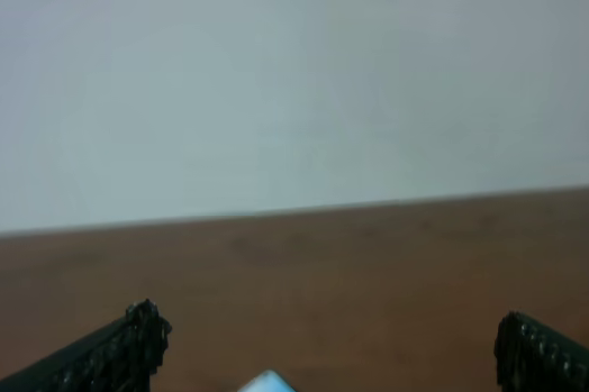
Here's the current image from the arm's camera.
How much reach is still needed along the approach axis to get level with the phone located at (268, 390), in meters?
Estimated 0.127m.
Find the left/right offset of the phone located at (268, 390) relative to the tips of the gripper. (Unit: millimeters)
Looks like 50mm to the left.
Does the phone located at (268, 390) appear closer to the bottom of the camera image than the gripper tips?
Yes.
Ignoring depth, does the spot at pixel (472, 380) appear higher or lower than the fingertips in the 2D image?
The spot at pixel (472, 380) is lower in the 2D image.
